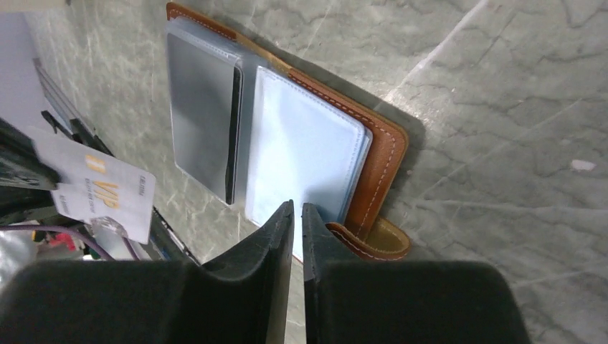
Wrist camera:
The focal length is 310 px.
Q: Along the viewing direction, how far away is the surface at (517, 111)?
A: 84 millimetres
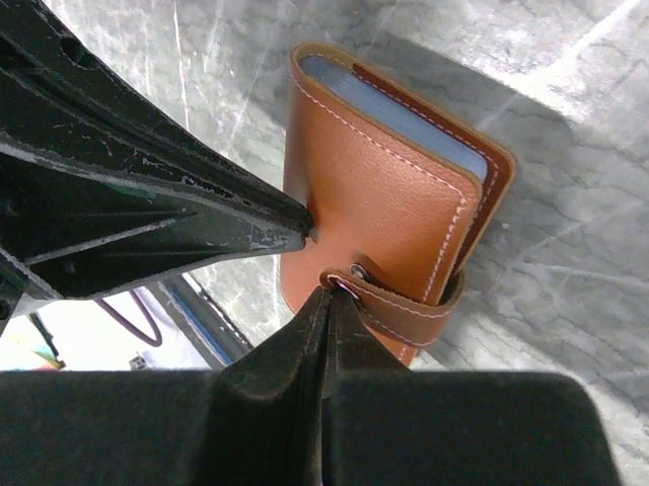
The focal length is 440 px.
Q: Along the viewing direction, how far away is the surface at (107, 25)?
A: 264 millimetres
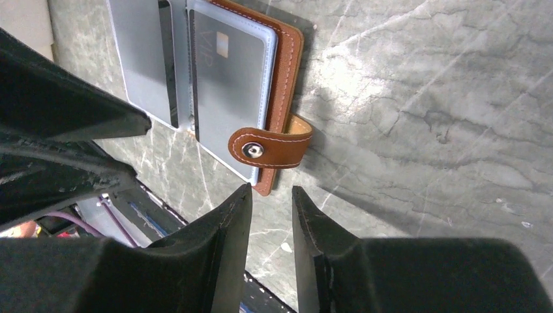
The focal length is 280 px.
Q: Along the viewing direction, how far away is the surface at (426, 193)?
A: 118 millimetres
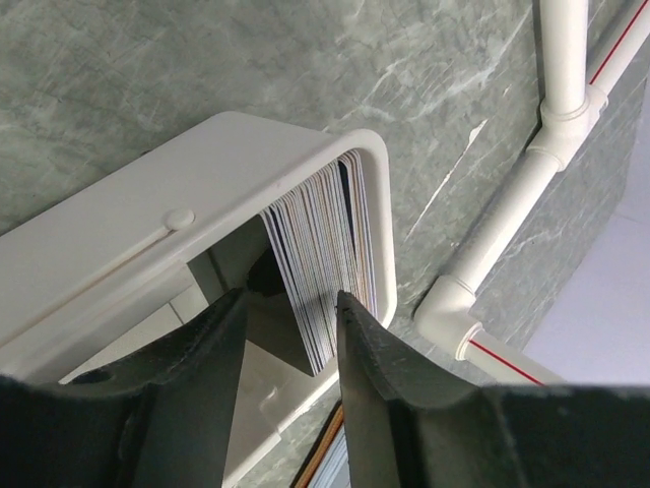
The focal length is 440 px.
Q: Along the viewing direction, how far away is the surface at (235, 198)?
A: 113 millimetres
